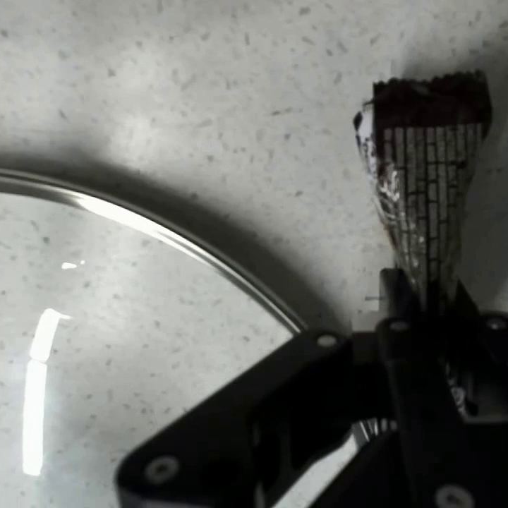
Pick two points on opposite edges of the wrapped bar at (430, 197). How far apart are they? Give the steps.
True size ≈ 6.1 cm
Opposite edges: (419, 80), (441, 306)
Size in the image = sqrt((441 - 419)^2 + (306 - 80)^2) = 227 px
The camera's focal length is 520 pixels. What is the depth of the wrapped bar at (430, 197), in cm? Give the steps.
Distance = focal length * true size / size in the image = 520 * 6.1 / 227 = 14.0 cm
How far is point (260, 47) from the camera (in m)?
0.153
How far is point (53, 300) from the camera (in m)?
0.186
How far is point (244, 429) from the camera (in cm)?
9.3
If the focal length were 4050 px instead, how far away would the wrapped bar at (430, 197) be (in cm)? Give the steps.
Distance = focal length * true size / size in the image = 4050 * 6.1 / 227 = 108.8 cm
